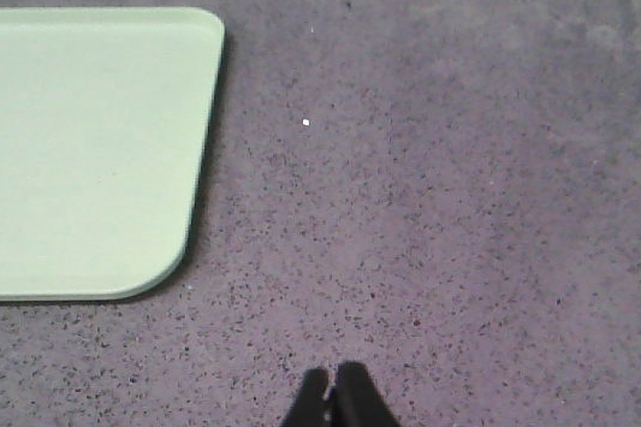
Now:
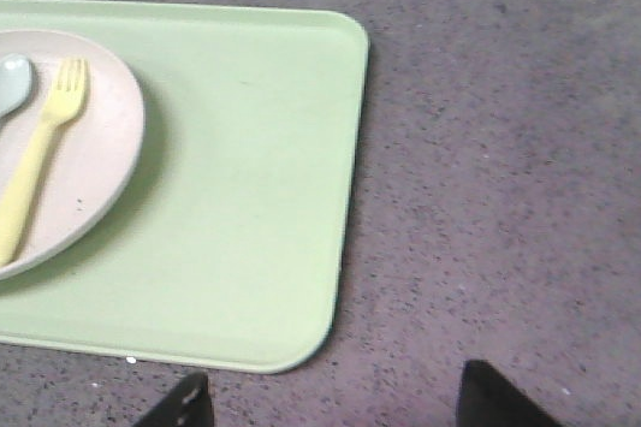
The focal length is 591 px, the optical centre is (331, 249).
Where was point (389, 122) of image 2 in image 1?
[246, 92]
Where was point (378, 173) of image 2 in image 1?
[235, 132]
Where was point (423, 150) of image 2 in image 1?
[278, 112]
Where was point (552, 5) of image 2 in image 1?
[390, 1]
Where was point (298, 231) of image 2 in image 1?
[157, 181]
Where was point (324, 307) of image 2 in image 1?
[178, 235]
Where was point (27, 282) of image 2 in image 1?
out of view
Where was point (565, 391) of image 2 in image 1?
[407, 286]
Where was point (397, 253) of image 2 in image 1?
[253, 192]
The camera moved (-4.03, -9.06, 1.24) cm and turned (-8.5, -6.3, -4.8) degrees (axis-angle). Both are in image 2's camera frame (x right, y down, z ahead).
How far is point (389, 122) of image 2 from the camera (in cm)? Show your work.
In image 1: (246, 92)
Lens distortion: small
Without the rotation = (246, 92) rotated by (8.5, 6.3, 4.8) degrees = (327, -9)
Disparity in y = -9 - 122 = -131 px
Pixels from centre = -9 - 249 = -258 px
Depth = (focal length * move down - pixels from centre * move ahead) / disparity = (591 * (-9.06) - (-258) * 1.24) / (-131) = (-5354.46 - (-319.92)) / (-131) = -5034.54 / (-131) = 38.4 cm
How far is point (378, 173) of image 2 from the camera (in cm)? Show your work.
In image 1: (235, 132)
Lens distortion: small
Without the rotation = (235, 132) rotated by (8.5, 6.3, 4.8) degrees = (312, 34)
Disparity in y = 34 - 173 = -139 px
Pixels from centre = 34 - 249 = -215 px
Depth = (focal length * move down - pixels from centre * move ahead) / disparity = (591 * (-9.06) - (-215) * 1.24) / (-139) = (-5354.46 - (-266.6)) / (-139) = -5087.86 / (-139) = 36.6 cm
